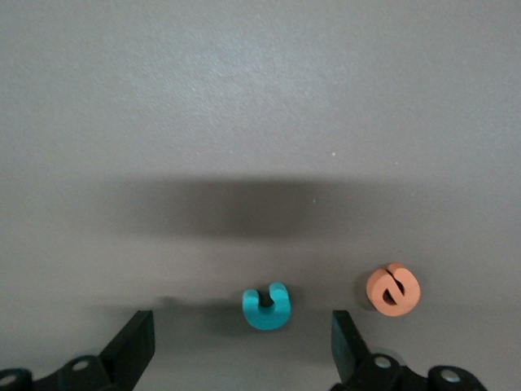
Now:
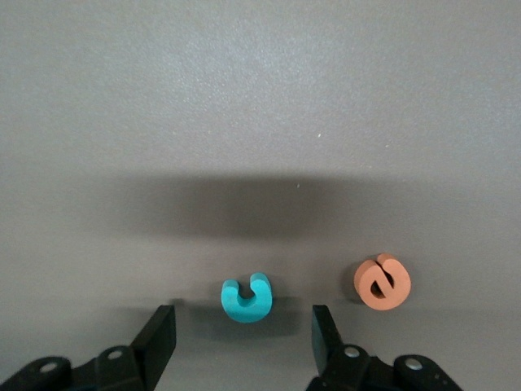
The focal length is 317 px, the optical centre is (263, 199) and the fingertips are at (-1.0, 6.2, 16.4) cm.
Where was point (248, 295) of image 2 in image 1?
[267, 303]
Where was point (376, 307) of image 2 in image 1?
[388, 313]
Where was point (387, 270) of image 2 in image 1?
[398, 279]
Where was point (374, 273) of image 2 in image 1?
[385, 281]
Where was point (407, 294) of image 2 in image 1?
[417, 301]
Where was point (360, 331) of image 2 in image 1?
[374, 336]
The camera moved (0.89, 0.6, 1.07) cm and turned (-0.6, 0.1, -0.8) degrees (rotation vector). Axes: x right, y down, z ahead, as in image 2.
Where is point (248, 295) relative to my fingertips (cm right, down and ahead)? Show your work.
Same point in image 1: (267, 303)
Lens distortion: small
Without the rotation = (267, 303) rotated by (0.6, -0.1, 0.8) degrees = (265, 299)
Disparity in x = 265 - 248 = 17 px
Pixels from centre = 265 - 263 = 2 px
Depth = (focal length * move right - pixels from centre * move ahead) / disparity = (317 * 0.89 - 2 * 1.07) / 17 = (282.13 - 2.14) / 17 = 279.99 / 17 = 16.5 cm
Right of the camera = (x - centre x) * depth / focal length = (248 - 263) * 16.5 / 317 = -0.8 cm
Down from the camera = (y - centre y) * depth / focal length = (295 - 199) * 16.5 / 317 = 5.0 cm
Offset = (right, down, depth) - fingertips = (-0.8, 5.0, 16.5) - (-1.0, 6.2, 16.4) = (0.2, -1.2, 0.1) cm
Is that point where the fingertips would close? maybe
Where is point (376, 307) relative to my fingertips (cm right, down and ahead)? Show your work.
Same point in image 1: (388, 313)
Lens distortion: small
Without the rotation = (388, 313) rotated by (0.6, -0.1, 0.8) degrees = (385, 311)
Disparity in x = 385 - 376 = 9 px, too small to triangulate
Depth ~ 15.3 cm
Right of the camera = (x - centre x) * depth / focal length = (376 - 263) * 15.3 / 317 = 5.5 cm
Down from the camera = (y - centre y) * depth / focal length = (307 - 199) * 15.3 / 317 = 5.2 cm
Offset = (right, down, depth) - fingertips = (5.5, 5.2, 15.3) - (-1.0, 6.2, 16.4) = (6.5, -1.0, -1.1) cm
Is that point where the fingertips would close? no
